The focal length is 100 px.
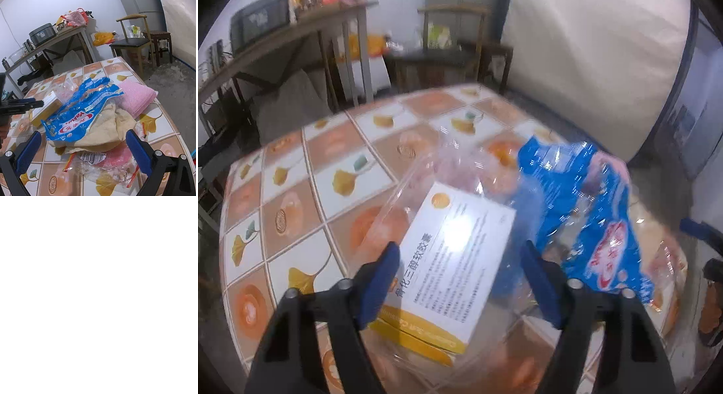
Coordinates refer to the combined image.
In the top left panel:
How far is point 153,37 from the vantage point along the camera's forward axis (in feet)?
3.145

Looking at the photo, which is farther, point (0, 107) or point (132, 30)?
point (132, 30)

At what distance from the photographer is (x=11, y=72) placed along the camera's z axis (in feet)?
4.008

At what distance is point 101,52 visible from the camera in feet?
5.434

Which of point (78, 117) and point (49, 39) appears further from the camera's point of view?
point (49, 39)

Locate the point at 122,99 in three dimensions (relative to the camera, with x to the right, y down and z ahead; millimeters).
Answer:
(53, 3, 218)

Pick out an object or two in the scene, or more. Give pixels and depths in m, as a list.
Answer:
- grey cooker (42, 34): 0.788 m
- long side table (56, 41): 0.821 m
- dark stool (160, 35): 0.937 m
- wooden chair (133, 41): 0.991 m
- cream cloth (109, 126): 0.157 m
- blue wrapper (77, 116): 0.205 m

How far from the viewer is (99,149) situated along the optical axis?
0.504ft

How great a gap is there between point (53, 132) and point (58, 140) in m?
0.032

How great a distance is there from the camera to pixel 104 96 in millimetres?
200

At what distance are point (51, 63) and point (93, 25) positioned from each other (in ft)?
3.817

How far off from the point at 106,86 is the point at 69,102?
104 millimetres

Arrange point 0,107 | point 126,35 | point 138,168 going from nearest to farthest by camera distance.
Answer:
point 138,168, point 0,107, point 126,35

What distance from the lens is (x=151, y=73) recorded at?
3.710ft

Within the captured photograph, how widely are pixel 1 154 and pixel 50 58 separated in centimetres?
204.9

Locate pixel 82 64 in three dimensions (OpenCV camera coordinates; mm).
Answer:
(-227, -507, 1502)

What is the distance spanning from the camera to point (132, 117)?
0.195 metres

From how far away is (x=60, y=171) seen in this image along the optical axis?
0.522 ft
